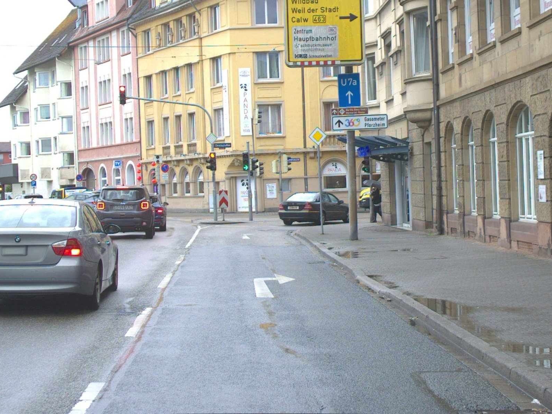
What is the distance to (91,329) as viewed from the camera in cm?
1285

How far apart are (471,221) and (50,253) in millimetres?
16952

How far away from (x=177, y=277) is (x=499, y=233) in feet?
29.9

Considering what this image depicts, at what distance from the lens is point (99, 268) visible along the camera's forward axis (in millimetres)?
14090

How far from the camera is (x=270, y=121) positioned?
72.3 metres

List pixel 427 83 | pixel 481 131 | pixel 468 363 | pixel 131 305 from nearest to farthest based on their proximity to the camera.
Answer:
pixel 468 363
pixel 131 305
pixel 481 131
pixel 427 83

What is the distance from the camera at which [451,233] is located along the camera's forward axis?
31398 millimetres

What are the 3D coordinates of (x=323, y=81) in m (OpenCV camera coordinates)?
(2.85, -7.57, 71.80)

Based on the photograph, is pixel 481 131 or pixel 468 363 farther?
pixel 481 131

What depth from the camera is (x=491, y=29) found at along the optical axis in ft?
86.6

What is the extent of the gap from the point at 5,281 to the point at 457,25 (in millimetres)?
19676

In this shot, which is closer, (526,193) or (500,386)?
(500,386)

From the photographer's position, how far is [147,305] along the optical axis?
50.8 feet

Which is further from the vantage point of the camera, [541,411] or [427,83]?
[427,83]

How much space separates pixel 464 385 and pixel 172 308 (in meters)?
6.14

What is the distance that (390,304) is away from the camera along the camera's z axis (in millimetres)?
15542

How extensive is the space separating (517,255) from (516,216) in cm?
220

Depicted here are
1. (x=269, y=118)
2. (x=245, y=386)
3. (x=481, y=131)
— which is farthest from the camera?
(x=269, y=118)

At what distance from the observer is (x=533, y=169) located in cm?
2381

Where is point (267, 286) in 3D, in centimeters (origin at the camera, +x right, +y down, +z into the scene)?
(-13, 122, 1818)

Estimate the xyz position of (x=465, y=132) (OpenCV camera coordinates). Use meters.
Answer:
(4.91, -1.91, 30.73)

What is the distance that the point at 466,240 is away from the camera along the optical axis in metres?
28.4

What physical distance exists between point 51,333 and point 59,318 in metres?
0.92
